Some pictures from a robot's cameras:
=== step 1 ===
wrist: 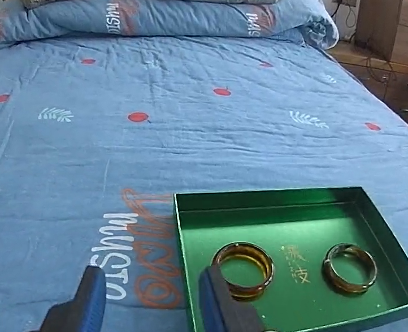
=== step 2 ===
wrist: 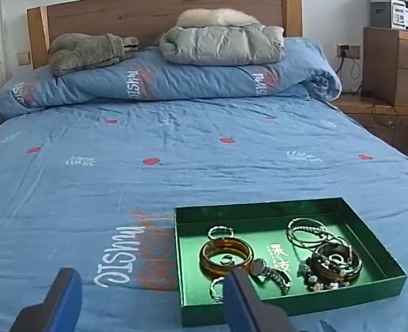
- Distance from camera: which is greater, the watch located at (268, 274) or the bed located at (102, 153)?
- The more distant is the bed.
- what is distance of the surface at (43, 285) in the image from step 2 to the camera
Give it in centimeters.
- The surface at (43, 285) in the image from step 2 sits about 41.4 cm away.
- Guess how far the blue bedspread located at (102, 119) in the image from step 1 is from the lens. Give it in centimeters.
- About 68.5 cm.
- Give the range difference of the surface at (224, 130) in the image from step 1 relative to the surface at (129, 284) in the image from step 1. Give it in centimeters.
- The surface at (224, 130) in the image from step 1 is farther by 32.2 cm.
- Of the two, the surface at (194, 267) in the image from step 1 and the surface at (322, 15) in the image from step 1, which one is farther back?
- The surface at (322, 15) in the image from step 1 is further.
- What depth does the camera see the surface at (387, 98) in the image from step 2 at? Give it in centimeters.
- Roughly 178.8 cm from the viewpoint.
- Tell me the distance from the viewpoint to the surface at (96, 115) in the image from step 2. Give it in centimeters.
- Close to 127.1 cm.
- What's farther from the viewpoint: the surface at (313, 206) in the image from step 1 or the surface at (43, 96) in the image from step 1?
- The surface at (43, 96) in the image from step 1 is deeper.
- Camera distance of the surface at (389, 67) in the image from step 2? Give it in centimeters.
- About 174.0 cm.
